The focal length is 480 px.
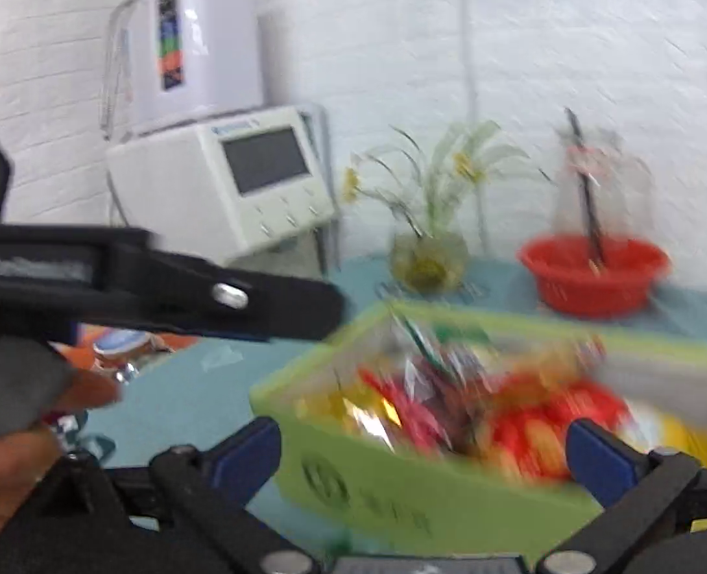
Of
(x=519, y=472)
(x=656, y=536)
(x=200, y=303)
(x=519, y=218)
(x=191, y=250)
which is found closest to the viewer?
(x=656, y=536)

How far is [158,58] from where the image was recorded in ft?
2.460

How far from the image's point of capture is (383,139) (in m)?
0.784

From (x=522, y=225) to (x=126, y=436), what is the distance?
0.598 m

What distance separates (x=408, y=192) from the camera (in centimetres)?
66.6

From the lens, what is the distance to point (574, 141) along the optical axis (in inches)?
20.48

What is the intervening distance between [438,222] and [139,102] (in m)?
0.634

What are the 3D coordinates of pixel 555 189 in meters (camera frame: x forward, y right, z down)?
(0.637, 0.285, -0.143)

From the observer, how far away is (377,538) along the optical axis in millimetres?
276

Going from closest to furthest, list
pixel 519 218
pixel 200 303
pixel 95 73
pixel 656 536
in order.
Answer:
pixel 656 536, pixel 200 303, pixel 519 218, pixel 95 73

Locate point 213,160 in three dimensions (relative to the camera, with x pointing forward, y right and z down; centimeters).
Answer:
(70.8, -22.1, -19.5)

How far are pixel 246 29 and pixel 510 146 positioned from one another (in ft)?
1.638

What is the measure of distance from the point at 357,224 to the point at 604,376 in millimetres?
624

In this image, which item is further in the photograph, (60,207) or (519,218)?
(60,207)

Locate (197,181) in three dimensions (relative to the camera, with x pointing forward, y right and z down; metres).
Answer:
(0.745, -0.257, -0.171)

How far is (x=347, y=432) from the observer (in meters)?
0.257

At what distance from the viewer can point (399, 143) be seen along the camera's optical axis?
765 millimetres

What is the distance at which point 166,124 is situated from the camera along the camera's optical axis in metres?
0.792

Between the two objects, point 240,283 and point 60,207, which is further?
point 60,207

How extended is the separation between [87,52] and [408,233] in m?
0.896

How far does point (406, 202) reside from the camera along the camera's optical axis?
0.663 metres

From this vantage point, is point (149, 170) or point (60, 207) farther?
point (60, 207)

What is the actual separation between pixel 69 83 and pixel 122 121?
6.85 inches
